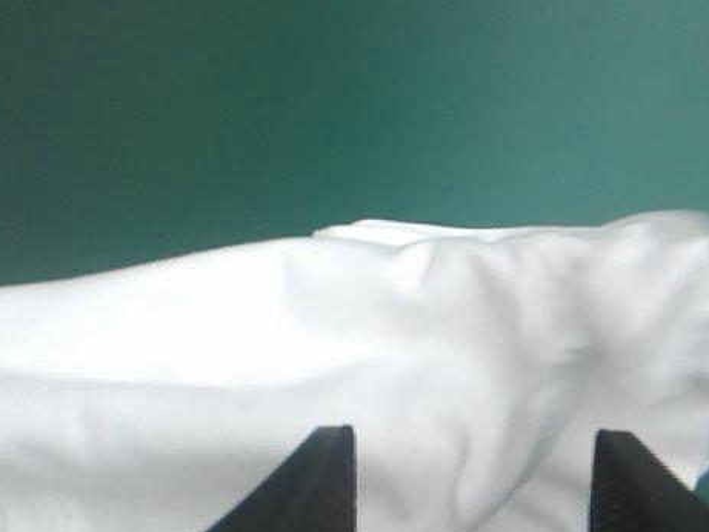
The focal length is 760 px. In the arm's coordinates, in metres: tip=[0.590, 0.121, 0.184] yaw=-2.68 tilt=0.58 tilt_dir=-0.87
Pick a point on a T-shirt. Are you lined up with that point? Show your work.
T-shirt: at (434, 334)
Spot straight below the gripper: (509, 466)
Offset right in the image ≈ -0.019 m
Offset up in the image ≈ 0.032 m
Image right, in the arm's axes = (cos(yaw), sin(yaw)) = (cos(-2.68), sin(-2.68)) = (-0.895, -0.445)
Image up, in the arm's axes = (-sin(yaw), cos(yaw)) = (0.445, -0.895)
Move = offset right × image right + offset up × image up = -0.019 × (-0.895, -0.445) + 0.032 × (0.445, -0.895) = (0.031, -0.020) m
Target = tip + move = (0.590, 0.121) + (0.031, -0.020) = (0.621, 0.101) m
Length of the move = √(0.031² + (-0.020)²) = 0.037 m
Lined up (within 0.02 m)? 0.037 ≥ 0.02, so no
